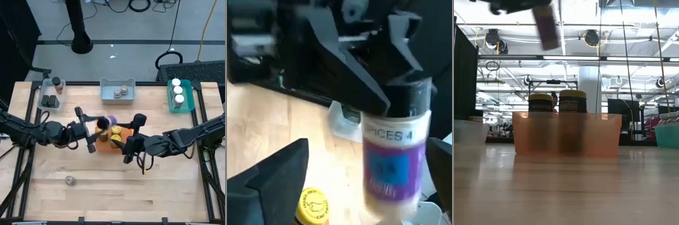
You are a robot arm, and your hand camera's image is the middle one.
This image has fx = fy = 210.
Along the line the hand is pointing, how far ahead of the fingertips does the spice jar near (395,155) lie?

around 16 mm

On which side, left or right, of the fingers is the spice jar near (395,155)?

right

